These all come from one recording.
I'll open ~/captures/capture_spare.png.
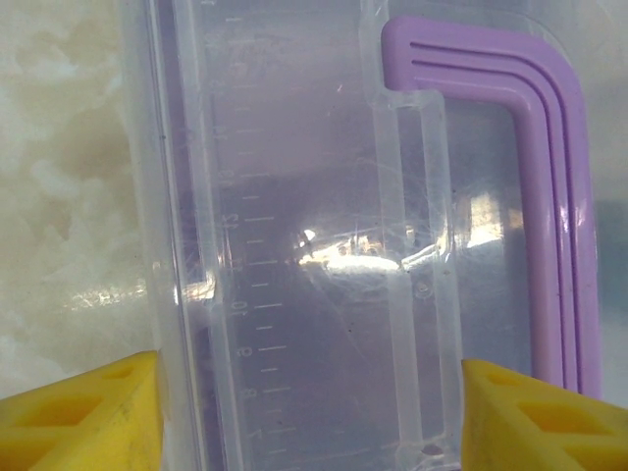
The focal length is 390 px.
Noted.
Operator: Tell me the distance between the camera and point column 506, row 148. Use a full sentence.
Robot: The range from the camera to point column 506, row 148 is 239 mm.
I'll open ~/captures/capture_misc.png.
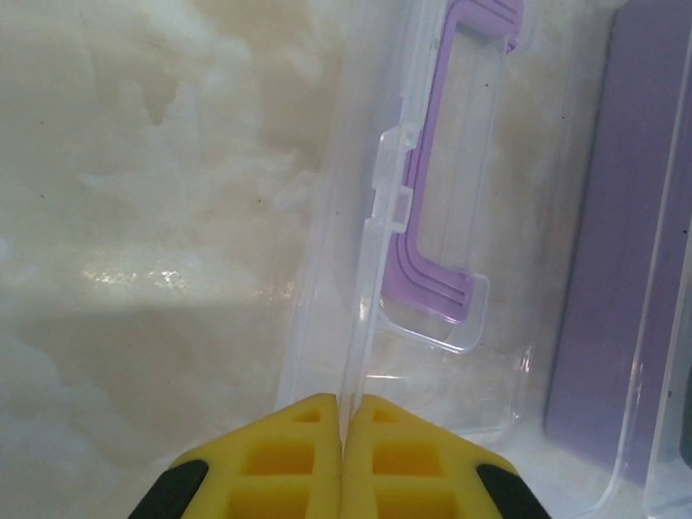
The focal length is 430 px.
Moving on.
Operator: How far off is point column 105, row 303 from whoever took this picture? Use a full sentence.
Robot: From the viewpoint of this photo, point column 105, row 303 is 107 mm away.
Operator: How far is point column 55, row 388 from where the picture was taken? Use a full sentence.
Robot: The estimated depth of point column 55, row 388 from the camera is 102 mm.
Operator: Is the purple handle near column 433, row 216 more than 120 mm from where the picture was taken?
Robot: yes
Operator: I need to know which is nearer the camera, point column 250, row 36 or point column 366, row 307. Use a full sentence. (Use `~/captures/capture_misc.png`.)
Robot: Checking point column 250, row 36 against point column 366, row 307, the one with less depth is point column 250, row 36.
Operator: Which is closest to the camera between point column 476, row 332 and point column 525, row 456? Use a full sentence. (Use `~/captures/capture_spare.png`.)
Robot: Comparing point column 476, row 332 and point column 525, row 456, the smaller distance from the camera belongs to point column 525, row 456.
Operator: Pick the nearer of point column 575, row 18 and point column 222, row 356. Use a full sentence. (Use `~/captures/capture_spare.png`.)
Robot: Checking point column 575, row 18 against point column 222, row 356, the one with less depth is point column 222, row 356.
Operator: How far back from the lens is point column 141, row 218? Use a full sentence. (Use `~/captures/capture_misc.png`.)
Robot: By my estimate, point column 141, row 218 is 110 mm from the camera.
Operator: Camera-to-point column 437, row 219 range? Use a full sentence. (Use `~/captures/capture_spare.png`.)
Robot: Point column 437, row 219 lies at roughly 230 mm from the camera.
